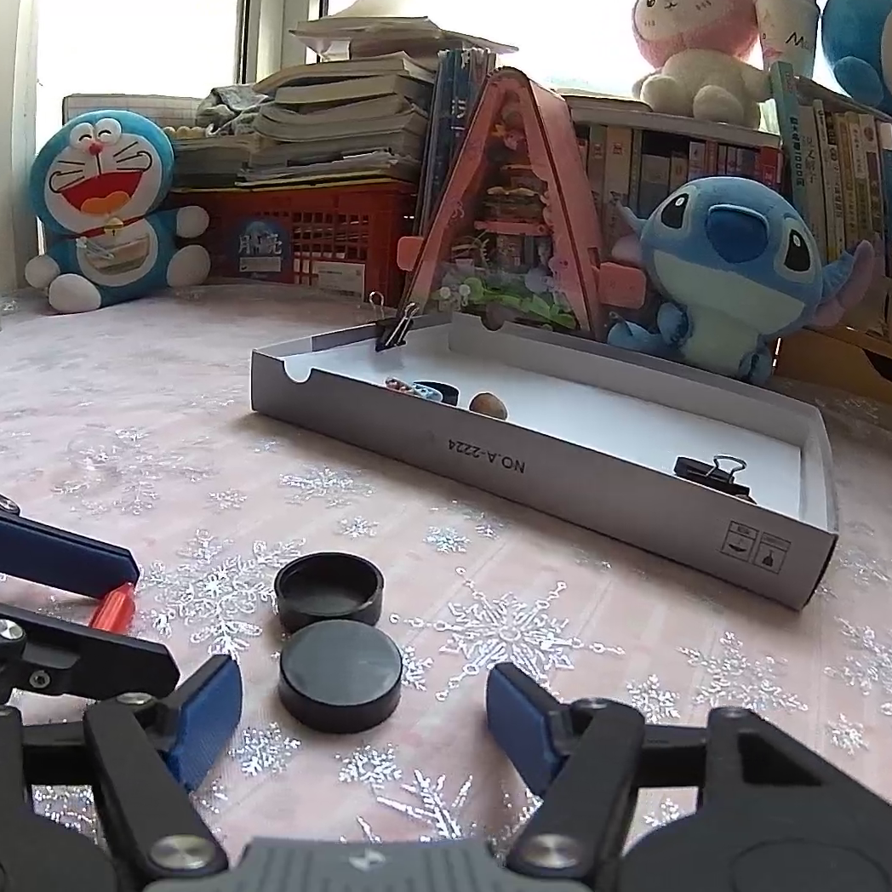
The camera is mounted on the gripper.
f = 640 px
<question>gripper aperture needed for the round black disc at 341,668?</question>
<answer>31 mm</answer>
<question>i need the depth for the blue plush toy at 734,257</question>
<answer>361 mm</answer>
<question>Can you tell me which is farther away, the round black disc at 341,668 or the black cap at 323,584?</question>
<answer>The black cap</answer>
